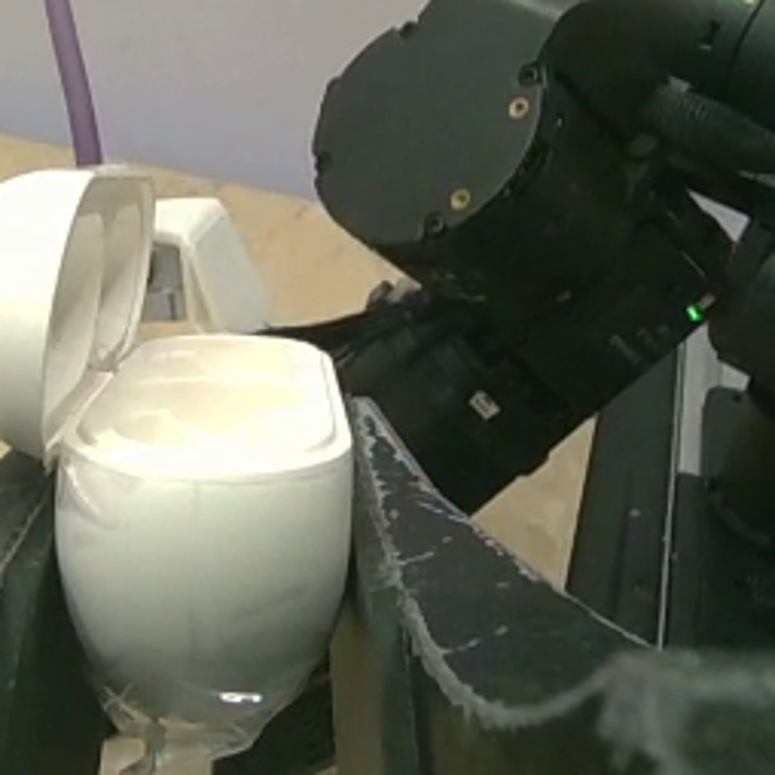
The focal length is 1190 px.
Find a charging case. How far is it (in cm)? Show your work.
Position in the image: (199, 450)
Endpoints: (38, 172), (298, 687)
Apparent size = √((298 - 38)² + (687 - 172)²) = 577 px
Real size ≈ 5.4 cm
Distance = focal length · real size / apparent size = 1190 · 5.4 / 577 = 11.1 cm
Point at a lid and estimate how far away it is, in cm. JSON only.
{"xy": [38, 276], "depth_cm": 10.5}
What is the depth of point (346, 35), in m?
0.779
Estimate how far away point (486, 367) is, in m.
0.303
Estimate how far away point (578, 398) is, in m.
0.303
